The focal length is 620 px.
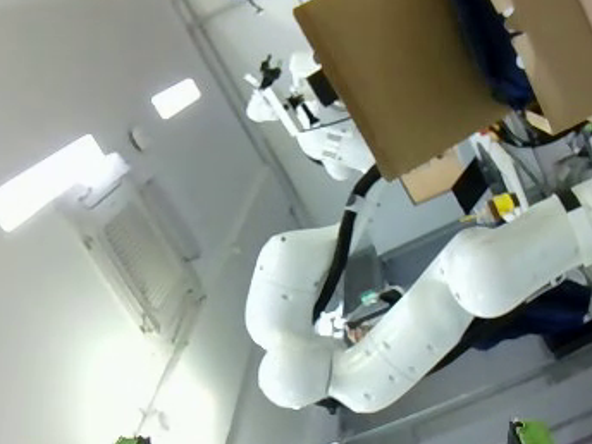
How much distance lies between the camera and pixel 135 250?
3179 millimetres

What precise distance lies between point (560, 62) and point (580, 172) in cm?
211.1

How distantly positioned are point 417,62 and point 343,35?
0.095m

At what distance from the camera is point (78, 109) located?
3329 mm

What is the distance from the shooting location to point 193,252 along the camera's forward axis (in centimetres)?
377.1

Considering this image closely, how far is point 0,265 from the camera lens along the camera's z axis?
7.302 ft

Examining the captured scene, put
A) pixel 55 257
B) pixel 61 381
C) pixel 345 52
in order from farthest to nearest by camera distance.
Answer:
pixel 55 257 > pixel 61 381 > pixel 345 52

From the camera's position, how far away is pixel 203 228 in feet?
13.517

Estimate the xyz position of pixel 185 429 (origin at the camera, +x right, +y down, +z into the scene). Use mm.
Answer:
(-512, 946, 2735)

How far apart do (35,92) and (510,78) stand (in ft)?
9.418

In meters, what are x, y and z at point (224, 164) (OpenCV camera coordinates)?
(-0.580, -0.474, 5.080)

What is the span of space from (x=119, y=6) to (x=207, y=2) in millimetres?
1657

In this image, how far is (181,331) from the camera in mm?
3194

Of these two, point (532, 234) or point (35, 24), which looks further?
point (35, 24)

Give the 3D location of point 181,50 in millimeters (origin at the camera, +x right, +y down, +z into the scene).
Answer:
(-1030, -1566, 5500)

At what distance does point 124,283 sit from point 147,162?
3.639 ft

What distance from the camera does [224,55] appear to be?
6.234 metres

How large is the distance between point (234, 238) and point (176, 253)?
97.0 cm

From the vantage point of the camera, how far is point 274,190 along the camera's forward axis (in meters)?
6.035

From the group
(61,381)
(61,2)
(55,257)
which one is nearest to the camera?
(61,381)

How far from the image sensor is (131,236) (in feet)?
10.559

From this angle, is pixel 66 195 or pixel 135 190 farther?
pixel 135 190

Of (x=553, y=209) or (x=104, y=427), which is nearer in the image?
(x=553, y=209)
